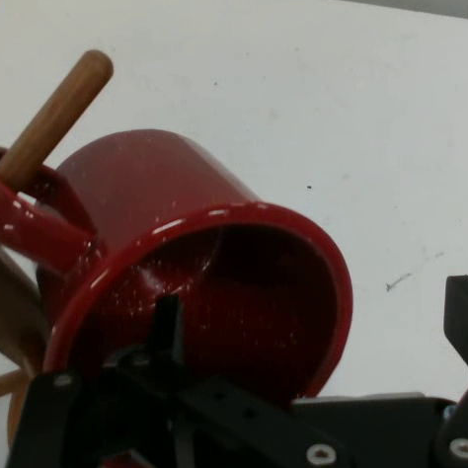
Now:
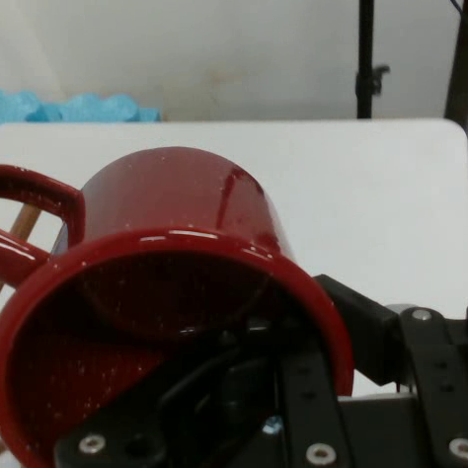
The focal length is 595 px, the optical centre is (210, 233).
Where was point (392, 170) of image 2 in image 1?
out of view
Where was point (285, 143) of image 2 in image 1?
[395, 36]
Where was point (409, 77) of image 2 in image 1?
out of view
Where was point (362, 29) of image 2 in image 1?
out of view
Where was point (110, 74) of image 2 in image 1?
out of view
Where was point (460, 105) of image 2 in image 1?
out of view
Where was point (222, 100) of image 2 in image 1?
out of view
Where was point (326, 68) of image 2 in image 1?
out of view
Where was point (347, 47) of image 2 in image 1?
out of view
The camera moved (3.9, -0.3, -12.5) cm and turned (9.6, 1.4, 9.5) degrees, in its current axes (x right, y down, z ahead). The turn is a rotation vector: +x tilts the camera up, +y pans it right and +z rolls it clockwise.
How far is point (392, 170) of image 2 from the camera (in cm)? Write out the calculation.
In image 1: out of view, so can't triangulate
Depth by eye ≈ 62.5 cm
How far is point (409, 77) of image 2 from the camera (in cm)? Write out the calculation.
In image 1: out of view, so can't triangulate
Depth by eye ≈ 108.4 cm
